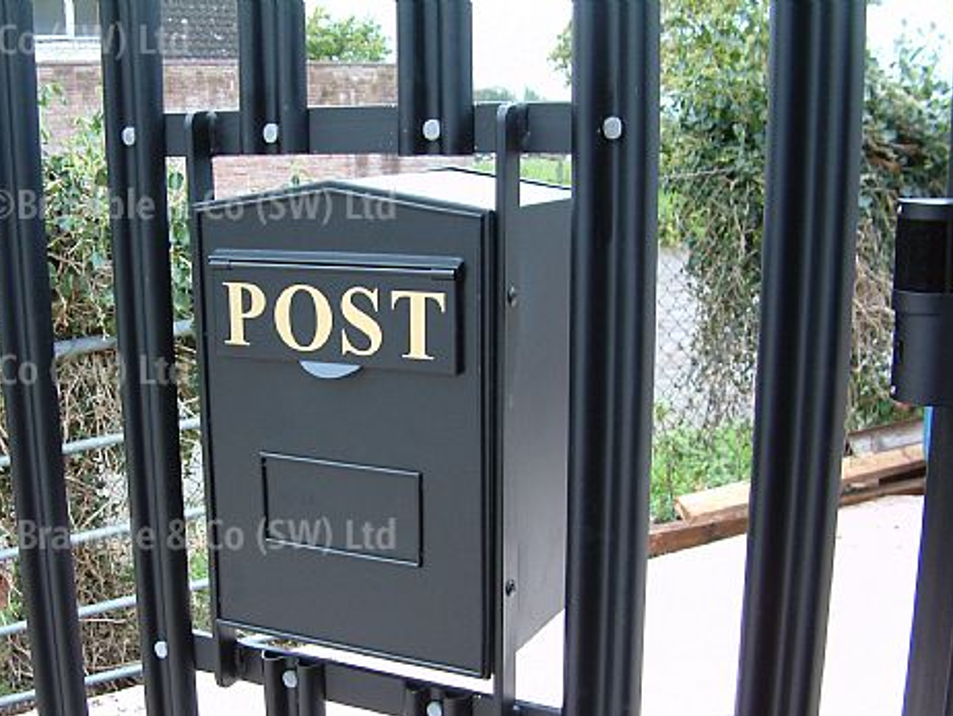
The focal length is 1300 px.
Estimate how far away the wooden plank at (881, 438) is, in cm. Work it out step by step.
Endpoints: (849, 442), (924, 430)
Physical size ≈ 30.5 cm
Size in pixels = √((924 − 849)² + (442 − 430)²) = 76 px
Distance from the camera = focal length × physical size ÷ size in pixels = 1300 × 30.5 ÷ 76 = 521.7 cm
